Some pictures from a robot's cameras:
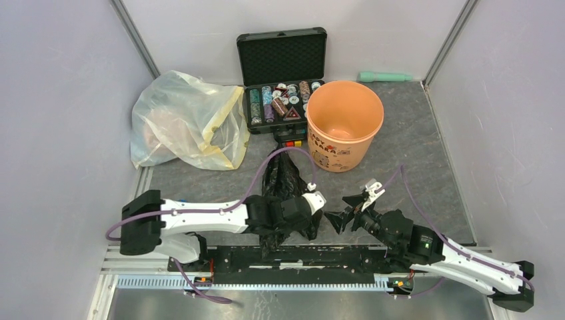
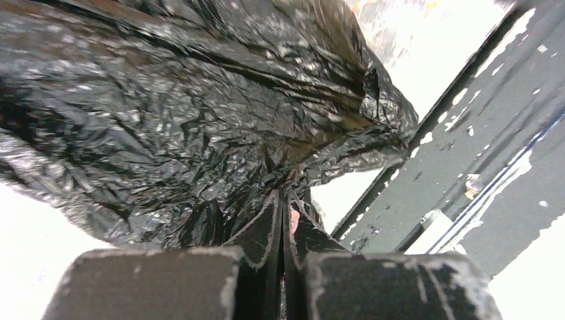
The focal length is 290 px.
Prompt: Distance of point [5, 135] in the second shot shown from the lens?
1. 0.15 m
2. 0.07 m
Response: 1.

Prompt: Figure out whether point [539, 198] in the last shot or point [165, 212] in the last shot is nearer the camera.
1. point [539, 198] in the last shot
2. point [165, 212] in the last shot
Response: 2.

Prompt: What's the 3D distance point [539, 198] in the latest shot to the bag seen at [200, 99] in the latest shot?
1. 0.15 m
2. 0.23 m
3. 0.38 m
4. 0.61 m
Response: 2.

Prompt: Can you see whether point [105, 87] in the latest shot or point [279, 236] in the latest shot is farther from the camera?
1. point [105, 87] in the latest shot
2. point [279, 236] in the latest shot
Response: 1.

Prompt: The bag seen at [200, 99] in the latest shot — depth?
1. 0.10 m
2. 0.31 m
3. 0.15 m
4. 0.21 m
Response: 3.

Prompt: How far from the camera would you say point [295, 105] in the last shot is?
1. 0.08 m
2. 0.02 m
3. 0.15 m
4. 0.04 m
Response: 3.

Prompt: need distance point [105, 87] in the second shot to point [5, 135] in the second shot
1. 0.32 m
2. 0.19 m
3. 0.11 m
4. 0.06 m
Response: 4.

